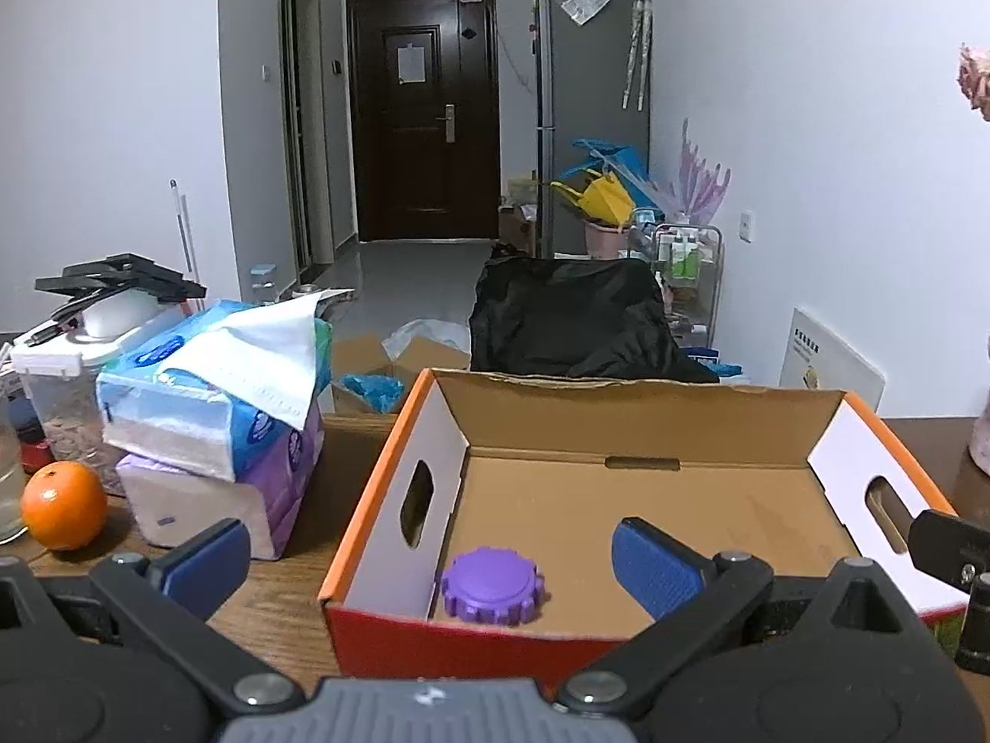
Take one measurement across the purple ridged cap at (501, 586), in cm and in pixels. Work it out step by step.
Real size ≈ 5.4 cm
Opposite edges: (441, 582), (544, 590)
Size in pixels = √((544 − 441)² + (590 − 582)²) = 103 px
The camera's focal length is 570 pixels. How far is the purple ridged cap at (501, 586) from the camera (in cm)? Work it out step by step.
Distance from the camera = focal length × real size / size in pixels = 570 × 5.4 / 103 = 29.9 cm
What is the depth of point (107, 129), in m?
2.190
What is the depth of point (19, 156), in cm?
224.4
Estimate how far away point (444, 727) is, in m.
0.053
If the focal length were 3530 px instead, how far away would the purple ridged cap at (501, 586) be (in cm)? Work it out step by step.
Distance from the camera = focal length × real size / size in pixels = 3530 × 5.4 / 103 = 185.1 cm
